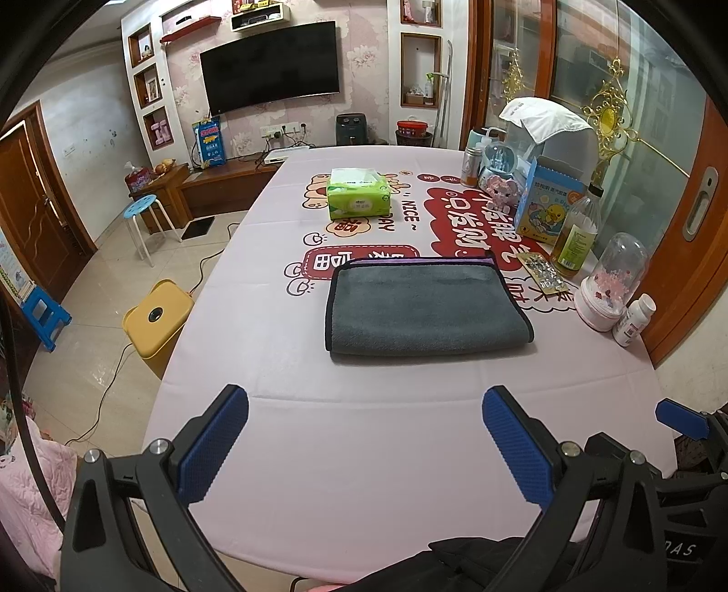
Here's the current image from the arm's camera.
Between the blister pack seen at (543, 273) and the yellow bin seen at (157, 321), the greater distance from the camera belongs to the yellow bin.
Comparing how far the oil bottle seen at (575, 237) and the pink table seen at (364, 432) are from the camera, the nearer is the pink table.
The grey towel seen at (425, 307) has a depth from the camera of 0.413 m.
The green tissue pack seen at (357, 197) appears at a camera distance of 0.558 m.
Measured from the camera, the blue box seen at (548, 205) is 0.472 m away.
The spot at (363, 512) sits 0.247 m from the camera.
